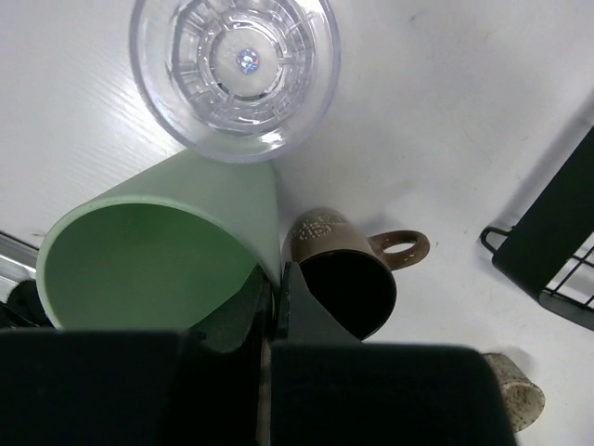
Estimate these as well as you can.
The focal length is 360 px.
the point at [410, 168] z distance from camera (cm) ... 26
closer one (the point at [210, 332], the point at [339, 193]) ... point at [210, 332]
the point at [165, 302] z-depth (cm) ... 16
further back: the point at [273, 177] or the point at [50, 241] ... point at [273, 177]
